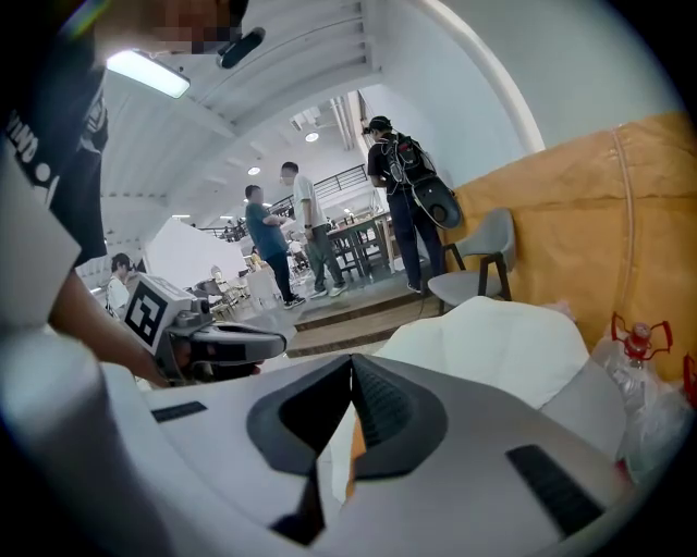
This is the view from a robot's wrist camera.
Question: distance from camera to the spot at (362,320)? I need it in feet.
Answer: 5.2 feet

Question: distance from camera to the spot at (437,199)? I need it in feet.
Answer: 3.7 feet

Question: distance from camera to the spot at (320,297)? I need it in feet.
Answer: 7.4 feet

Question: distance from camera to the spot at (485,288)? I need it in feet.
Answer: 2.0 feet

